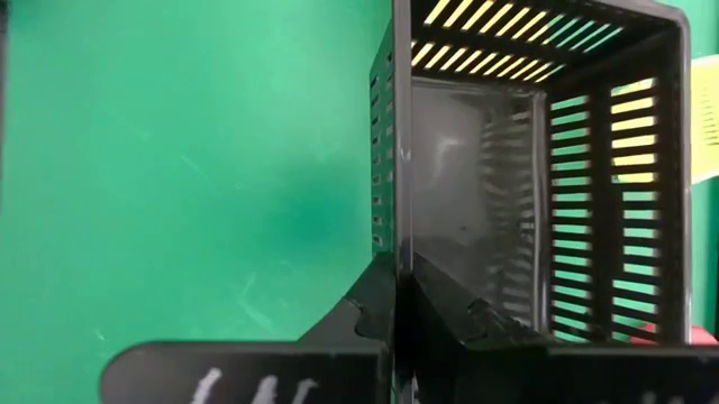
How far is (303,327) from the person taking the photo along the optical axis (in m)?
0.31

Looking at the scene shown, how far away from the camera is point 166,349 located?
3.5 centimetres

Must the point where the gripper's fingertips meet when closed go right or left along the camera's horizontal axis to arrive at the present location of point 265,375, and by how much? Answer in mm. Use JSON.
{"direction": "left", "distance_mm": 20}

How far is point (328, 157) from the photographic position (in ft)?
1.01

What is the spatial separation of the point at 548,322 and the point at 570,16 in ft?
0.47

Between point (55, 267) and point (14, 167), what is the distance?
7.4cm

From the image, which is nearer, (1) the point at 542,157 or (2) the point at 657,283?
(2) the point at 657,283

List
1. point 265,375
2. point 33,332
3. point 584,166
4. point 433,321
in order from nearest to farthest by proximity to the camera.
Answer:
point 265,375 → point 433,321 → point 584,166 → point 33,332

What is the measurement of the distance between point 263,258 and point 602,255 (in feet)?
0.76

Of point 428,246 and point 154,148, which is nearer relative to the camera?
point 428,246

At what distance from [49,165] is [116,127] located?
0.166 ft

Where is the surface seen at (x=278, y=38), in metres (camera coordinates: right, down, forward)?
(-0.068, -0.134, 0.295)

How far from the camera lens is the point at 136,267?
272mm

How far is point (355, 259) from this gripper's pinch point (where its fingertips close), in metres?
0.21

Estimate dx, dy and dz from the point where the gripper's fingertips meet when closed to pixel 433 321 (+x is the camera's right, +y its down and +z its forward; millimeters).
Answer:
(4, 5, -37)

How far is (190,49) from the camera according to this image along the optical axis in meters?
0.28

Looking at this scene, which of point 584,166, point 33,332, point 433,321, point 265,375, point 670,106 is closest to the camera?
point 265,375

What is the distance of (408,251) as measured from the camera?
0.10m

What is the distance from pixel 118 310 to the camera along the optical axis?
0.886ft

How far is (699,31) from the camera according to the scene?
1.373ft

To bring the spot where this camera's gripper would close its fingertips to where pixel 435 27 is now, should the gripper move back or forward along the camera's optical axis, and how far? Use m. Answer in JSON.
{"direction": "forward", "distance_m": 0.030}

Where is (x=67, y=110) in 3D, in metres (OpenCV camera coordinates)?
(-0.210, -0.067, 0.257)

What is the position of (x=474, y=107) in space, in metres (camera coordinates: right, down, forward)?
(0.056, -0.049, 0.183)

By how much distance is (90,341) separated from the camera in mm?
266

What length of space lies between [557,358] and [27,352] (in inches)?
13.77

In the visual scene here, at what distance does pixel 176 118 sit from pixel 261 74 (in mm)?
73
